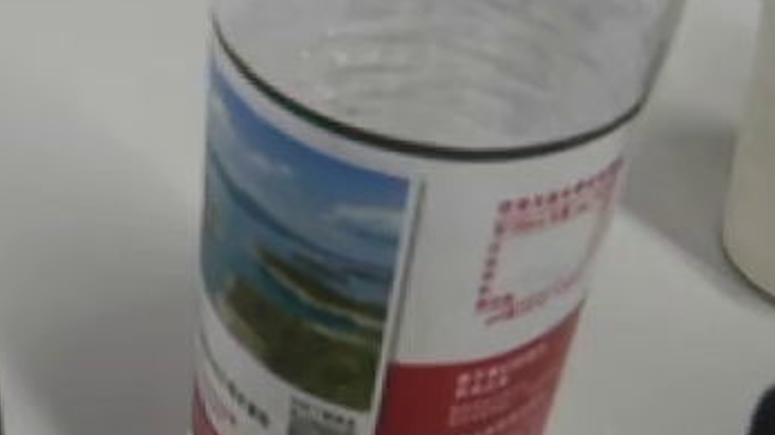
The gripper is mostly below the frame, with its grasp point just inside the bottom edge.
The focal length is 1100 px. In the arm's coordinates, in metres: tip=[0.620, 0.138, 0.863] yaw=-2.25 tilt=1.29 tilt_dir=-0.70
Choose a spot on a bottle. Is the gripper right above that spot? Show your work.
Bottle: at (421, 286)
Going straight down, the gripper lands: below the image
Error right in the image: about 0.004 m
Error up in the image: about 0.020 m
Image right, in the arm's axes = (cos(yaw), sin(yaw)) = (cos(-2.25), sin(-2.25)) = (-0.628, -0.778)
Image up, in the arm's axes = (-sin(yaw), cos(yaw)) = (0.778, -0.628)
Move = error right * image right + error up * image up = 0.004 * (-0.628, -0.778) + 0.020 * (0.778, -0.628) = (0.013, -0.016) m
Goal = tip + move = (0.620, 0.138) + (0.013, -0.016) = (0.633, 0.122) m
Distance to move = sqrt(0.013^2 + (-0.016)^2) = 0.021 m
Lined up (within 0.02 m)? 0.021 >= 0.02, so no
